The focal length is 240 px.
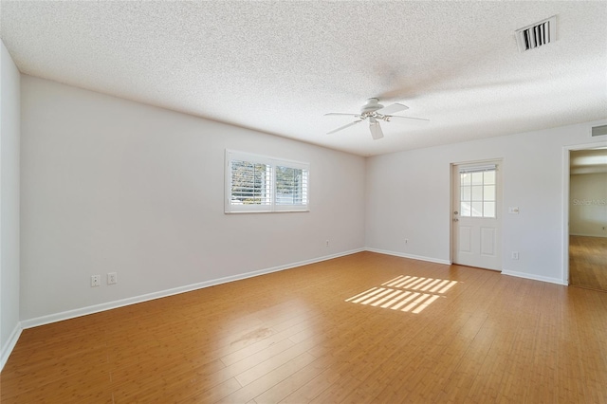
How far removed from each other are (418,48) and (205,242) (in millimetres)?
3509

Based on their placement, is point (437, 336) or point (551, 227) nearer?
point (437, 336)

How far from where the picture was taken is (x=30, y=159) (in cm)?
249

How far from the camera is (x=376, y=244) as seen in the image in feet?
21.3

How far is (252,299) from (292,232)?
1.84 metres

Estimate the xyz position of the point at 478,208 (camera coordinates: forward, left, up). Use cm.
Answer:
(495, -354, -12)

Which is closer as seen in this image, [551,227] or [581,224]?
[551,227]

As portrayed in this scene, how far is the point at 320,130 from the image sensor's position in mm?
4289

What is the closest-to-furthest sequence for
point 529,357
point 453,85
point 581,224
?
point 529,357, point 453,85, point 581,224

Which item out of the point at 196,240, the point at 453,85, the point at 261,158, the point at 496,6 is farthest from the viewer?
the point at 261,158

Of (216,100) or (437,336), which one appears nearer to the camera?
(437,336)

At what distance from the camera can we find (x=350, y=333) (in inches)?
95.9

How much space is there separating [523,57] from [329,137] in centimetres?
296

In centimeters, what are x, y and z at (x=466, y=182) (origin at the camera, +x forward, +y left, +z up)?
(514, -342, 41)

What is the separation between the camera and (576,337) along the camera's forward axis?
2.36 m

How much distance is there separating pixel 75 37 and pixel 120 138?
1276 millimetres

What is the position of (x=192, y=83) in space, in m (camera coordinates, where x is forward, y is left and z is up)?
(2.63, 1.20, 1.27)

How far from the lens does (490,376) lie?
183 cm

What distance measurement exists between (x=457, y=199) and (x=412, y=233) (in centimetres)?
122

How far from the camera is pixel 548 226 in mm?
4078

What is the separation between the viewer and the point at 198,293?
346cm

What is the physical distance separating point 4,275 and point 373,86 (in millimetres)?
3767

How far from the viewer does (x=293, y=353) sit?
82.5 inches
